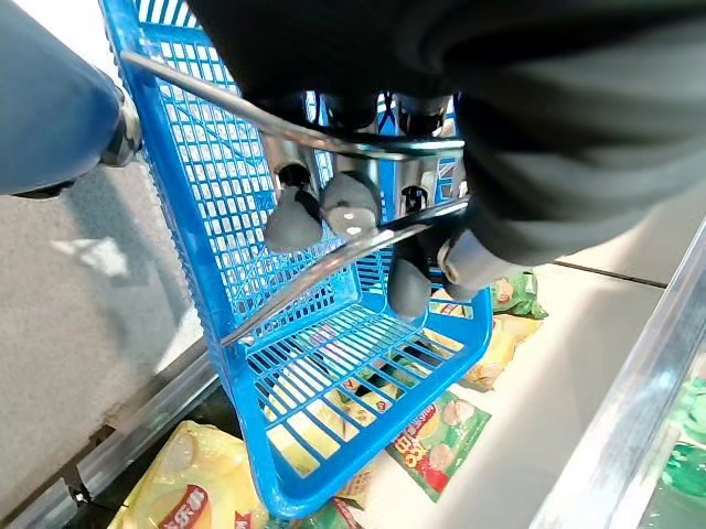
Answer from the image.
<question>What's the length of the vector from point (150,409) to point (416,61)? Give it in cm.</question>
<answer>63.9 centimeters</answer>
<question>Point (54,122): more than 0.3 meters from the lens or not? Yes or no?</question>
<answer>no</answer>
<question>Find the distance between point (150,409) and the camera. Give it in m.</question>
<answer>0.547 meters</answer>
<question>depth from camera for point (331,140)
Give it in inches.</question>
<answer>3.9 inches</answer>
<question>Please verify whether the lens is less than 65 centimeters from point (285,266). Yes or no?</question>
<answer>yes</answer>
